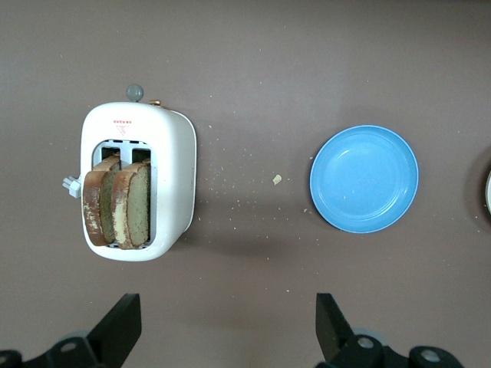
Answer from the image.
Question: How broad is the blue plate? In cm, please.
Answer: 20.0

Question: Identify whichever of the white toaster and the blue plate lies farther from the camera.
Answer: blue plate

